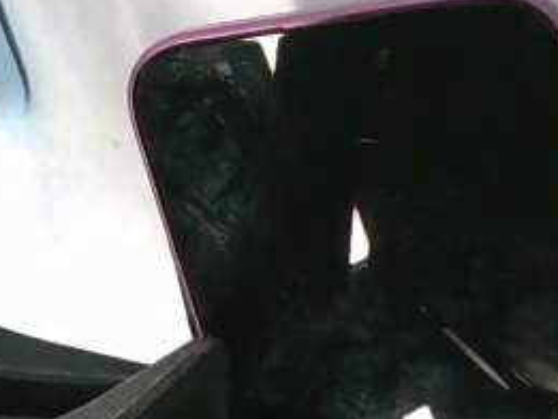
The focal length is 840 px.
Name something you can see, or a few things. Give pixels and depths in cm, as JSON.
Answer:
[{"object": "black screen", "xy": [413, 381], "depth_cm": 15.0}]

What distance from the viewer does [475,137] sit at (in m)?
0.132

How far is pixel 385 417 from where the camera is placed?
0.153m

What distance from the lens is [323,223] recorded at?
14.6 cm

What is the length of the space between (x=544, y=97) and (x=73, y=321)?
0.280m

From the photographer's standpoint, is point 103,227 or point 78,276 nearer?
point 103,227

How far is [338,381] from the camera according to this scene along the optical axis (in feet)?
0.502

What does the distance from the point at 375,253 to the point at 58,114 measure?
0.185m

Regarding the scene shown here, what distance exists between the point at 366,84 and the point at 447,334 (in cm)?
4.6

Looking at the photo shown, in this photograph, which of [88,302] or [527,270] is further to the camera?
[88,302]

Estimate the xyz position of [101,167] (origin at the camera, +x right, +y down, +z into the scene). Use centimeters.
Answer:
(-5.8, -1.4, 29.1)

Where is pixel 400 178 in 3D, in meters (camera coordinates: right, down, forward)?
(0.020, -0.005, 0.138)

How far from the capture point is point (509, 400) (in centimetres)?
14.5

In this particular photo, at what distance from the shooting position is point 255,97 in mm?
143

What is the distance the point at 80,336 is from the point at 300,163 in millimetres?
248

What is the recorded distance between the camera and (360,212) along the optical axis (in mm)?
143

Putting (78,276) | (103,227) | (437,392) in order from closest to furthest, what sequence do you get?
(437,392) < (103,227) < (78,276)

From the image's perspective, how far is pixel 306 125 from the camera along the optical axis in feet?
0.464
